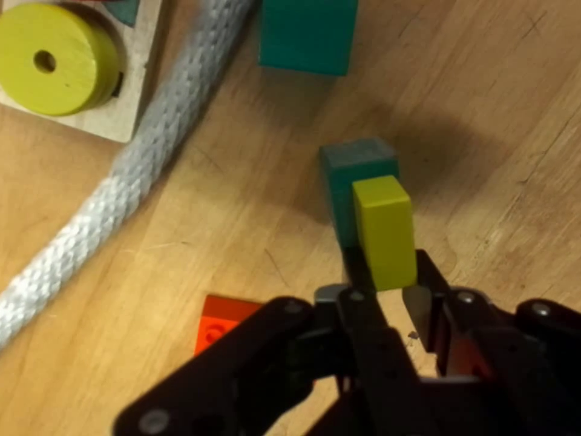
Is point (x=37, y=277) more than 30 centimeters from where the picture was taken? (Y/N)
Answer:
N
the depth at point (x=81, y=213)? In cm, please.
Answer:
~19.8 centimeters
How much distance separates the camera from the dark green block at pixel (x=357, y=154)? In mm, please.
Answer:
~174 millimeters
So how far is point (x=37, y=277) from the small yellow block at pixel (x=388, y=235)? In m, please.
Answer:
~0.159 meters
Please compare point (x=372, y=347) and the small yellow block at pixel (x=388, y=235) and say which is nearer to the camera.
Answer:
point (x=372, y=347)
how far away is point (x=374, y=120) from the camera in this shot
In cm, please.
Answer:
~19.7 centimeters
